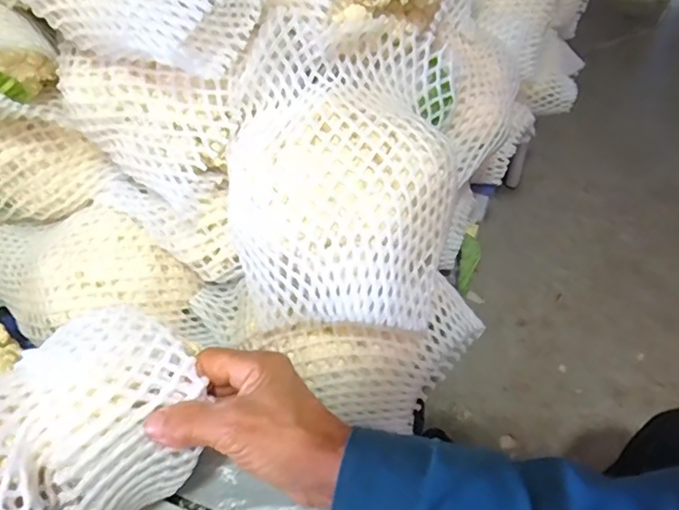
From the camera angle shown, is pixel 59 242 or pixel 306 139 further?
pixel 59 242

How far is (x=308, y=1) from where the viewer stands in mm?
437

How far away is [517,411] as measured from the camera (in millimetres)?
943

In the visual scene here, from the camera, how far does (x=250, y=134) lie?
1.481 ft

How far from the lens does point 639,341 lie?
3.373 feet

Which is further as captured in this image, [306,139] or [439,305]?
[439,305]

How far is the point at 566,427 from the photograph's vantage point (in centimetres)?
91.5

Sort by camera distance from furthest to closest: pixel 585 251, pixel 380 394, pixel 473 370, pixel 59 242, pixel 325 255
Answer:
pixel 585 251 → pixel 473 370 → pixel 59 242 → pixel 380 394 → pixel 325 255

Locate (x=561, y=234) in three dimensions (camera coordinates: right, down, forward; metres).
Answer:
(0.512, -0.048, 1.296)

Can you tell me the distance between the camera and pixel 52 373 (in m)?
0.339

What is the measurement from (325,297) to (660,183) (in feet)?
3.780

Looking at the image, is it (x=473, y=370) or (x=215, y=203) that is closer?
(x=215, y=203)

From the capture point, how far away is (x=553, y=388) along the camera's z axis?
97.7cm

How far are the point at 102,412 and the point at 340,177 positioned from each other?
0.221 metres

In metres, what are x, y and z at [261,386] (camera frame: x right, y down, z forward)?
(-0.047, 0.078, 0.337)

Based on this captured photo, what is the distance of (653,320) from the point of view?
3.489 feet

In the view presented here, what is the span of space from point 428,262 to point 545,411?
0.621 meters

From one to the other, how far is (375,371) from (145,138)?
0.878 feet

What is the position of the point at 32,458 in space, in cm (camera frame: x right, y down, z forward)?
(-17.6, 11.7, 32.3)

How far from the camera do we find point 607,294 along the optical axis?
110.9 centimetres

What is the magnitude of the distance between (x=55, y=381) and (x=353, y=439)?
0.180 m

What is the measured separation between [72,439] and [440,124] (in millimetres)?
377

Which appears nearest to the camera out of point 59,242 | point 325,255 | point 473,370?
point 325,255
